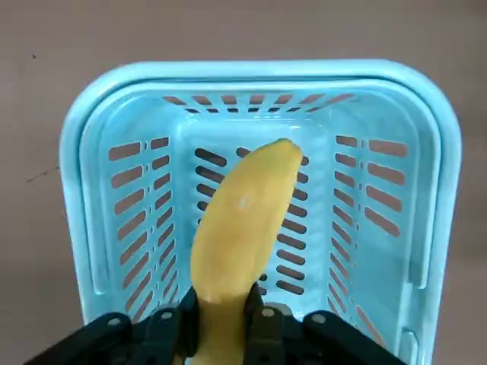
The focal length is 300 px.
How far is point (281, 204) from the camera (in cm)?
14.2
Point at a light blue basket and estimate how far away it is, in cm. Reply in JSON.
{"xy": [154, 133], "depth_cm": 23.1}
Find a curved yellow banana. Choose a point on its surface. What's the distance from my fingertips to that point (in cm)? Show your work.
Where the fingertips would meet: at (228, 287), depth ≈ 15.6 cm
Curved yellow banana: at (240, 223), depth ≈ 13.1 cm
Ahead = object depth - fingertip depth = 13.1 - 15.6 = -2.5 cm
Right of the fingertips ≈ 0.7 cm
Down from the fingertips ≈ -3.7 cm
Straight-line distance = √(ahead² + right² + down²) = √((-2.5)² + 0.7² + (-3.7)²) = 4.5 cm
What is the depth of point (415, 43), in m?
0.28
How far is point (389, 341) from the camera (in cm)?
19.1
